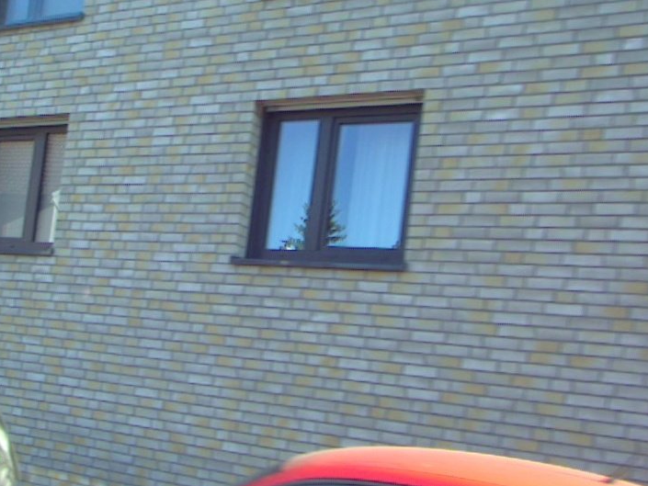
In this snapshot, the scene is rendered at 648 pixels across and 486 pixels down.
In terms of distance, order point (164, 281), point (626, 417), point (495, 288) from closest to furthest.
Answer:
point (626, 417)
point (495, 288)
point (164, 281)

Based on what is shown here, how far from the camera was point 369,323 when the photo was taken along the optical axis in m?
6.83

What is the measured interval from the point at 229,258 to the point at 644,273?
3.00 m

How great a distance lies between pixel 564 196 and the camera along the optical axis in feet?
21.3

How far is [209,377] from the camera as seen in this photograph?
725cm

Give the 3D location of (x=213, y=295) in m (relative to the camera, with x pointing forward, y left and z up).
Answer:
(7.35, 0.90, -0.40)

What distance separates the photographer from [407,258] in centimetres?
687

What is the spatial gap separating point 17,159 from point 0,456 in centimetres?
700

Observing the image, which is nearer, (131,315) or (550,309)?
(550,309)

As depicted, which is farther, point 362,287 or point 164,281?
point 164,281

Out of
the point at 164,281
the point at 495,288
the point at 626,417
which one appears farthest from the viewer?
the point at 164,281

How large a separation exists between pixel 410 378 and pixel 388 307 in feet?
1.76

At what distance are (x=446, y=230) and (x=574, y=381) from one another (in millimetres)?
1344

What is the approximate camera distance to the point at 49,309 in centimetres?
798

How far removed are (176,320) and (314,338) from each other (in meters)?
1.25

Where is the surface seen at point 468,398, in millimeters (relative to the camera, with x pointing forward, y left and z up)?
(6416, -978, -1034)

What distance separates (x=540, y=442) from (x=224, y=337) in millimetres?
2505

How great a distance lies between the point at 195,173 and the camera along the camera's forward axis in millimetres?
7677

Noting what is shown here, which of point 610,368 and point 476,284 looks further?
point 476,284

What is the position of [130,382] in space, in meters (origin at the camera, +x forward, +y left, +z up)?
(7.50, 1.63, -1.12)

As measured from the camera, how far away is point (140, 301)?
7599 millimetres

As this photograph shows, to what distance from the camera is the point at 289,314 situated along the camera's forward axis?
277 inches

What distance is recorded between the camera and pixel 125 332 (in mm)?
7614
